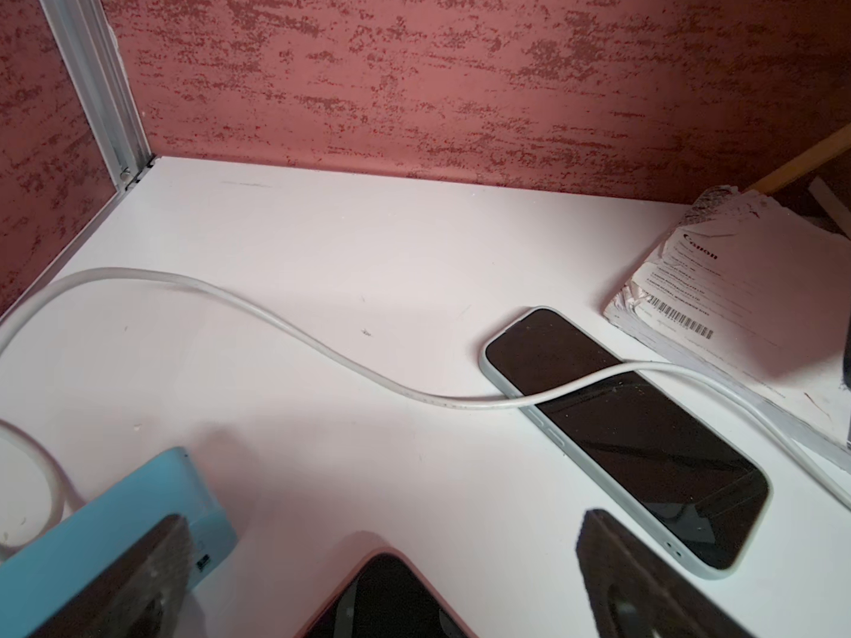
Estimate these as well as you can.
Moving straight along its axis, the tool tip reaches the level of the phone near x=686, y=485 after 80 mm.
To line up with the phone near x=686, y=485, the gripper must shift right.
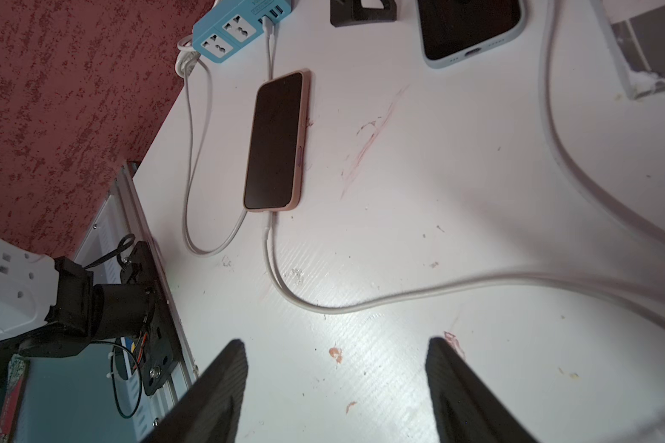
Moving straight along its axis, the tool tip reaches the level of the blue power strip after 381 mm.
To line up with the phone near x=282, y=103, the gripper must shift left.
